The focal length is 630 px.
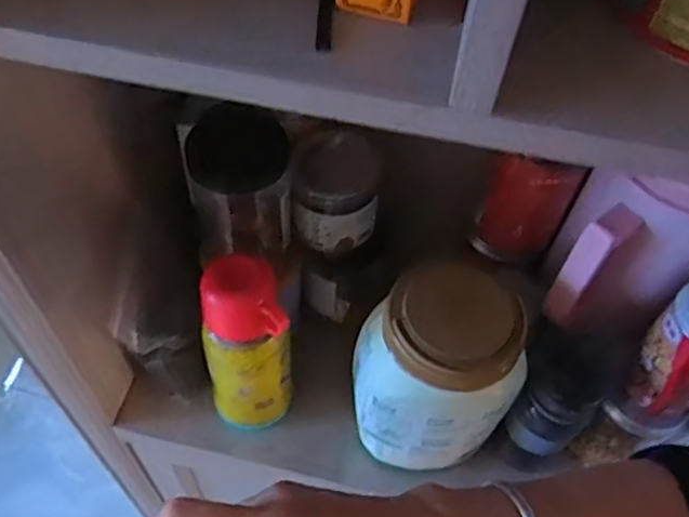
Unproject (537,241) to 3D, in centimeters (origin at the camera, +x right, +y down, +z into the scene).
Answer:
(18.1, -1.6, 59.6)

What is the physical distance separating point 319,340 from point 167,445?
0.204m

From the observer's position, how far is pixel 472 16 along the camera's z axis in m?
0.237

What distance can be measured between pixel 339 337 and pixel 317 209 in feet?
0.692

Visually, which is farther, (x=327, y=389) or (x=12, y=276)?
(x=327, y=389)

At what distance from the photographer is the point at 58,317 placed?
48.8cm

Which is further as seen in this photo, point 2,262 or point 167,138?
point 167,138

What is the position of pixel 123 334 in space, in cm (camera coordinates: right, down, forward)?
(-18.5, 6.4, 52.4)

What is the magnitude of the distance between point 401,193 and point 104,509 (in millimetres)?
1100

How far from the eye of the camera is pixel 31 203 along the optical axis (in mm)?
427

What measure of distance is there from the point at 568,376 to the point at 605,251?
14.2 centimetres

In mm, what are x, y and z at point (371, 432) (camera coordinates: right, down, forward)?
(25, 160, 581)

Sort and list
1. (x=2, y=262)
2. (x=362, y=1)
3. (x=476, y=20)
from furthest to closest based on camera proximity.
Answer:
(x=2, y=262) > (x=362, y=1) > (x=476, y=20)

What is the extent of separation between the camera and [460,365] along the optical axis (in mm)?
474

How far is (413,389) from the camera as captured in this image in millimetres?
504

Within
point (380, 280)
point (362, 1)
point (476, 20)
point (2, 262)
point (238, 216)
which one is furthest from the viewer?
point (380, 280)

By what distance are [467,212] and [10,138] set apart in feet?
1.306

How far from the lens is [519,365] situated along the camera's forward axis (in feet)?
1.747

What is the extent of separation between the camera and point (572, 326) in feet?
1.874

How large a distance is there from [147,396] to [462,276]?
0.363 metres

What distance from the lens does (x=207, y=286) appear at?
1.641ft

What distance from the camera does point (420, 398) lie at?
508mm

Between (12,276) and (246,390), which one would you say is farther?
(246,390)
